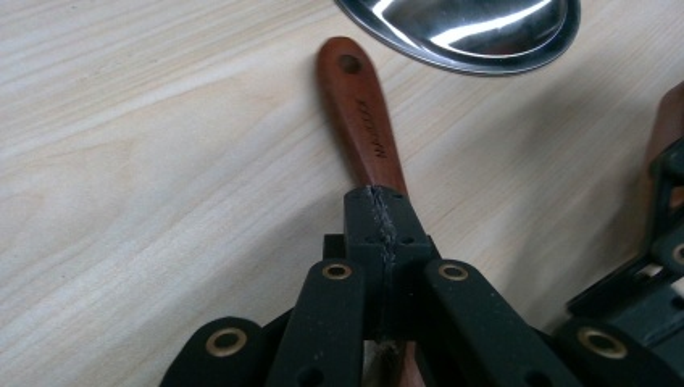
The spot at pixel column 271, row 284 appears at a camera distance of 11.1 cm.
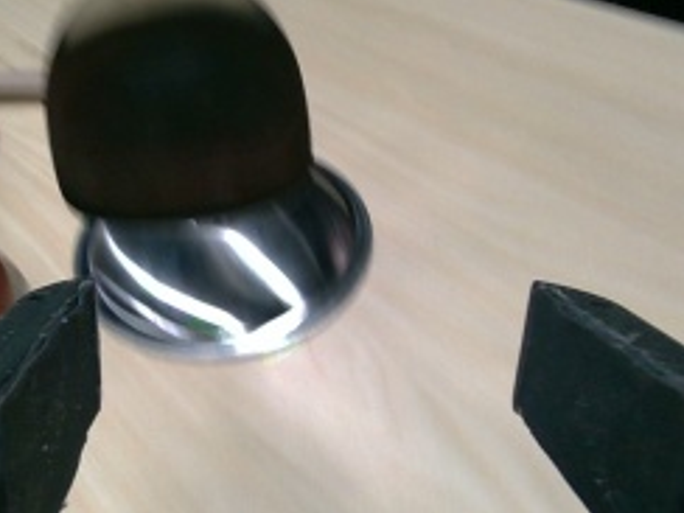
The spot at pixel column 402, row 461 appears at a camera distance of 22.7 cm.
